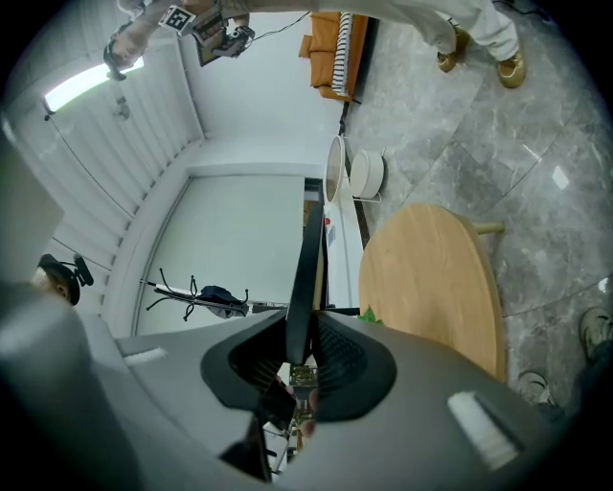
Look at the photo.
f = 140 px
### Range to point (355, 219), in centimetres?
about 148.6 cm

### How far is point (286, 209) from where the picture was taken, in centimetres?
about 174.1 cm

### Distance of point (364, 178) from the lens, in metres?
about 1.127 m

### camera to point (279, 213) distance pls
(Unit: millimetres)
about 1712 mm

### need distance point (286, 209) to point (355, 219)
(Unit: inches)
about 31.9 in

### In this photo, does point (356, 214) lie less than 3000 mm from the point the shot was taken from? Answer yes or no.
yes

